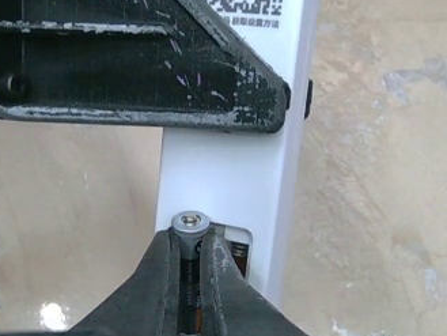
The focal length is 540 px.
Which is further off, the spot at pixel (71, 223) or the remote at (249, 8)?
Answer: spot at pixel (71, 223)
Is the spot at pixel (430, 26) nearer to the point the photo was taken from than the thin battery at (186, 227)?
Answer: nope
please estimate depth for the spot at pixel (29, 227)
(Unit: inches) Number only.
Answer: 15.8
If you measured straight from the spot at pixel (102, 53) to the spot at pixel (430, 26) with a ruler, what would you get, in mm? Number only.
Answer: 396
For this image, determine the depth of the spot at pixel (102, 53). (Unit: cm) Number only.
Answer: 14.0
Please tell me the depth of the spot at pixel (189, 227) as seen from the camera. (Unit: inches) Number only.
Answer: 5.4
